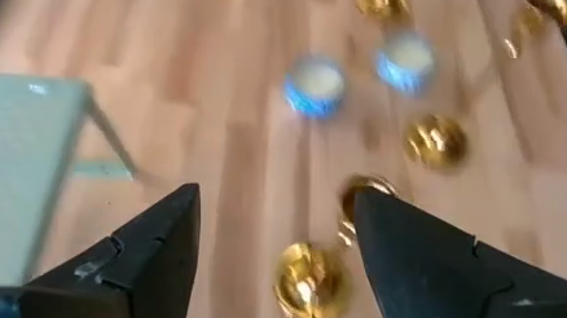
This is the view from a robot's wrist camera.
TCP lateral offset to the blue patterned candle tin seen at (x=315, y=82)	right 66 mm
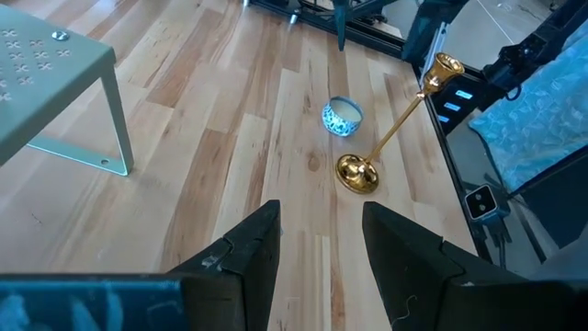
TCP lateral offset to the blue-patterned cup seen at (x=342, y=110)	right 61 mm
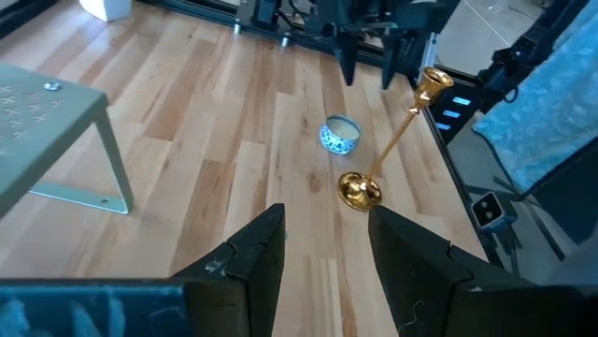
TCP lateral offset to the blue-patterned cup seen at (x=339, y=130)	right 49 mm
